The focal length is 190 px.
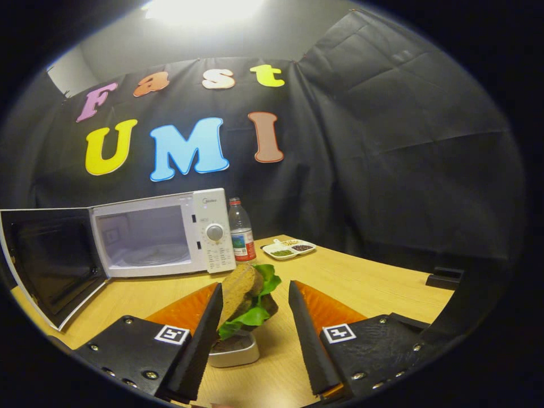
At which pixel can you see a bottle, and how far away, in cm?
[241,229], 46.7 cm

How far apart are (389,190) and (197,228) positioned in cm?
65.8

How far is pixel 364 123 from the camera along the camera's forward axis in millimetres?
640

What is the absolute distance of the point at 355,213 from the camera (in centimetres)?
75.9

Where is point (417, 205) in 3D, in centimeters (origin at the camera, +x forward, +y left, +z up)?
(49.4, -50.2, 0.2)

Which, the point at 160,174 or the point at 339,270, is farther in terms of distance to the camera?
the point at 160,174

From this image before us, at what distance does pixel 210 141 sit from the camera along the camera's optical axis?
0.753 m

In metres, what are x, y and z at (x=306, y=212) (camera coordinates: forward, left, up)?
(0.918, -0.172, -0.049)

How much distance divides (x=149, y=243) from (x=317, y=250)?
0.512 m

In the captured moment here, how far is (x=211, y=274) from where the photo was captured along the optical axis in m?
0.435

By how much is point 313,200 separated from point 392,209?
1.345 ft

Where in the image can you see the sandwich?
(246, 297)

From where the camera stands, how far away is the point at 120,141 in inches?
24.15

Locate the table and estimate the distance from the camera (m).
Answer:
[371,283], 0.292 m

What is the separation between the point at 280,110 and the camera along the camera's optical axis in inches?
35.14

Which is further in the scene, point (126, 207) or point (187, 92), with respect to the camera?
point (187, 92)

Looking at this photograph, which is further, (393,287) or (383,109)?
(383,109)

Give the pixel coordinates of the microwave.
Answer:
(161, 235)

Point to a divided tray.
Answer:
[289, 249]

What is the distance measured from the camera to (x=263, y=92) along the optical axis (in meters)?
0.875

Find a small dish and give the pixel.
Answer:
(237, 355)

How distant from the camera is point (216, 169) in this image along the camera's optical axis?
0.758 meters

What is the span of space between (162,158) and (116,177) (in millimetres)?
249
